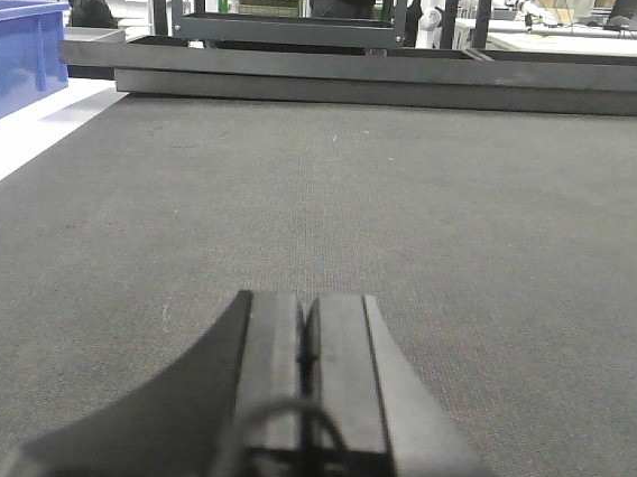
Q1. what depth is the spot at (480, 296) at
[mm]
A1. About 412 mm.

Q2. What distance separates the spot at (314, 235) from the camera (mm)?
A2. About 487 mm.

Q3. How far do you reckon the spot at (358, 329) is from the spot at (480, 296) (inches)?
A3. About 12.9 in.

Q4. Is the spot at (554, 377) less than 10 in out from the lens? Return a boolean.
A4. False

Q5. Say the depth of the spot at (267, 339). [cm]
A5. About 9.7 cm.

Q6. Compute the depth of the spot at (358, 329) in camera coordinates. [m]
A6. About 0.104 m.

